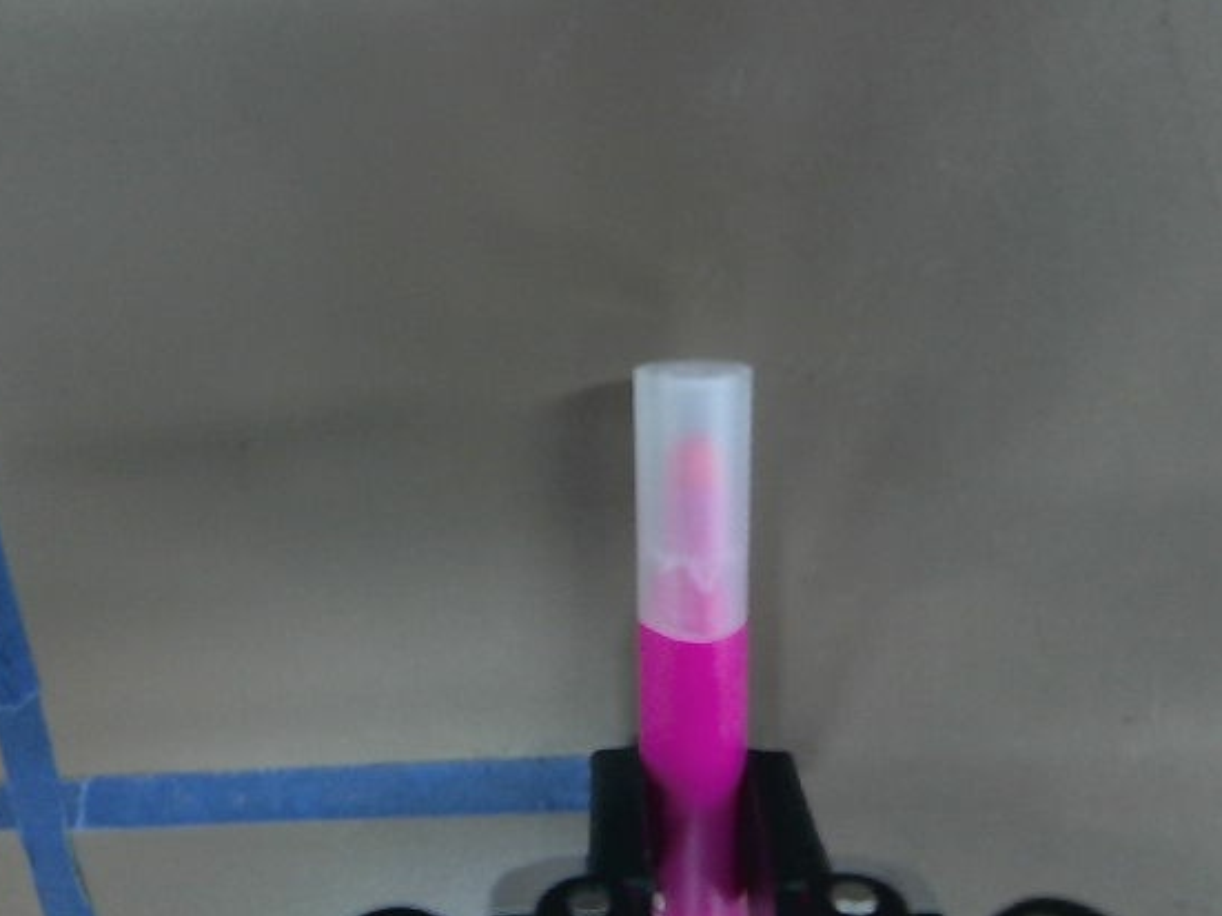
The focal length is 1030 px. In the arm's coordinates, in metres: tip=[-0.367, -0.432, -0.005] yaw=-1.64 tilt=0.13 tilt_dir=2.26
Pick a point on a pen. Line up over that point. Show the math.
Pen: pixel (688, 577)
Going straight down, the gripper lands at: (691, 814)
Error right in the picture ≈ 0.000 m
Error up in the picture ≈ 0.043 m
Picture right, in the arm's axes = (cos(yaw), sin(yaw)) = (cos(-1.64), sin(-1.64)) = (-0.069, -0.998)
Picture up, in the arm's axes = (-sin(yaw), cos(yaw)) = (0.998, -0.069)
Move = error right × picture right + error up × picture up = 0.000 × (-0.069, -0.998) + 0.043 × (0.998, -0.069) = (0.043, -0.003) m
Goal = tip + move = (-0.367, -0.432) + (0.043, -0.003) = (-0.324, -0.435) m
Distance to move = √(0.043² + (-0.003)²) = 0.043 m
Lined up before moving (within 0.02 m)? 0.043 ≥ 0.02, so no
